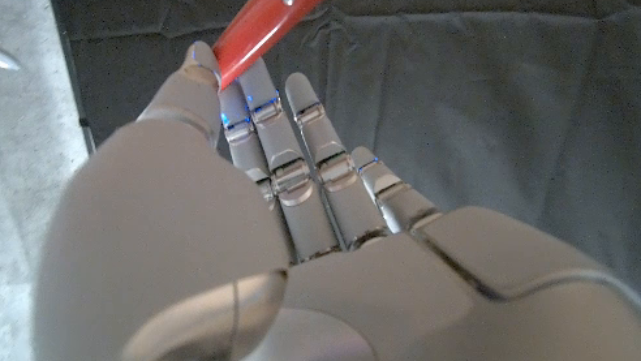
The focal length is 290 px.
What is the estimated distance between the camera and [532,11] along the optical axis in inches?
19.42

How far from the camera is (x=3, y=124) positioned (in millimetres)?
671

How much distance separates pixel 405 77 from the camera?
55.4 centimetres

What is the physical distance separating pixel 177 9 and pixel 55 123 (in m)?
0.553

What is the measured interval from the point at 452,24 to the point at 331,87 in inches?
8.70

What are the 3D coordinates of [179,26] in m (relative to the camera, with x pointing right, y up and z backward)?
(-0.330, 0.329, -0.637)

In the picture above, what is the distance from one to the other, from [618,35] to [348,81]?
38.7 centimetres

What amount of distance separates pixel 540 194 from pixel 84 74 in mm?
1120

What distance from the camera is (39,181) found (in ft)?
2.548

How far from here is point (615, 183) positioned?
1.750 feet

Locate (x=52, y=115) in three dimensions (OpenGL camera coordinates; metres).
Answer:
(-0.815, 0.183, -0.783)

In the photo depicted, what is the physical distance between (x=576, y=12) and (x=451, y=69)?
0.555 feet

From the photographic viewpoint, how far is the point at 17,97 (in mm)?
691

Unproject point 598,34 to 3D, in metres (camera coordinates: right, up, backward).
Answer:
(0.404, 0.198, -0.486)

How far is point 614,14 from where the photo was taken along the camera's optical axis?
477mm

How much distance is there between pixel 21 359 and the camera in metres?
0.790

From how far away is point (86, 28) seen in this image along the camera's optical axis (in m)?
0.706

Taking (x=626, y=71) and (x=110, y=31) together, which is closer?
(x=626, y=71)

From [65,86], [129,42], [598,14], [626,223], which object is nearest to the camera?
[598,14]

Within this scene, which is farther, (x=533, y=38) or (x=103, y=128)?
(x=103, y=128)

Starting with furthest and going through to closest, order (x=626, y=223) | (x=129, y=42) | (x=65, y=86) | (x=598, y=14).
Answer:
(x=65, y=86) > (x=129, y=42) > (x=626, y=223) > (x=598, y=14)

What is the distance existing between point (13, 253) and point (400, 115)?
109.7cm
